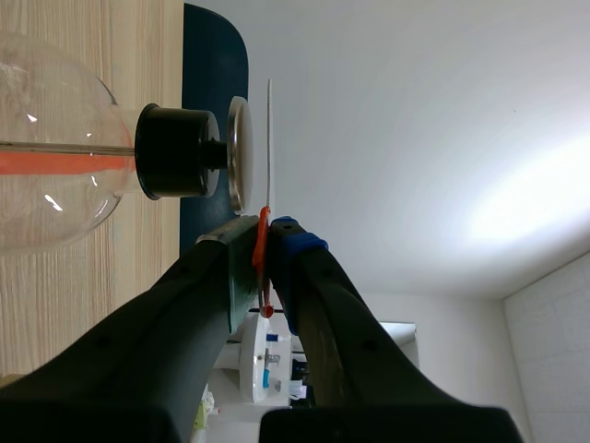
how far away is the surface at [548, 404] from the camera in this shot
203.9 centimetres.
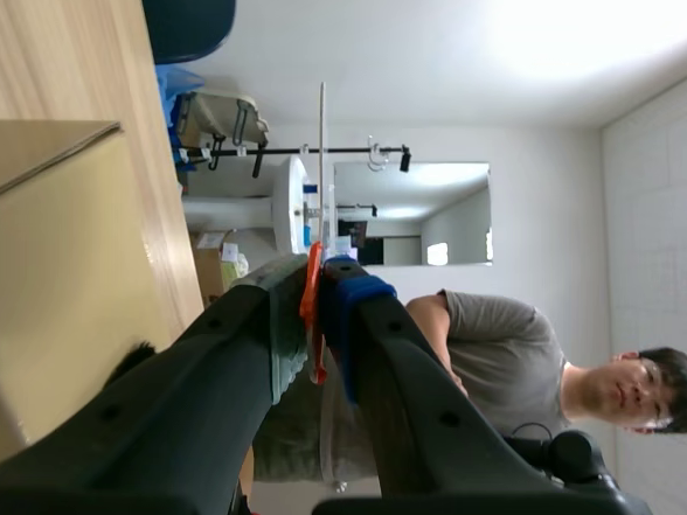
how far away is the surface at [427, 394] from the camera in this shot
7.0 centimetres.
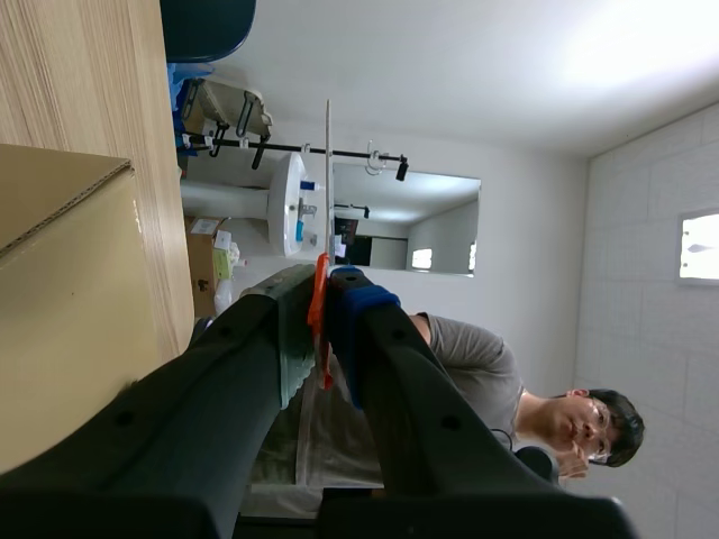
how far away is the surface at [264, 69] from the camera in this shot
186.4 centimetres.
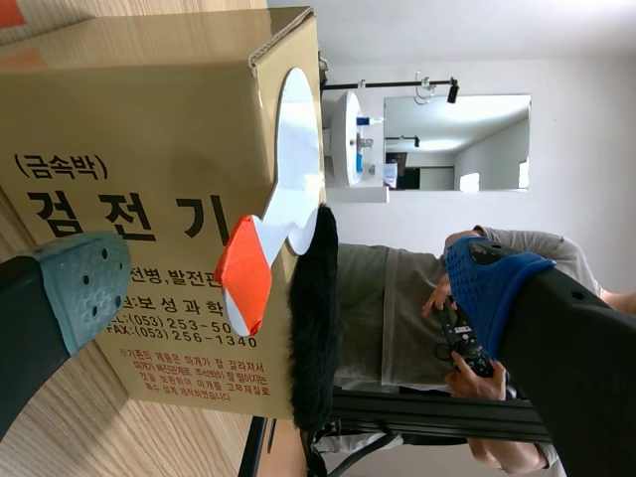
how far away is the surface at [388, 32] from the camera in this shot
195.6 centimetres.
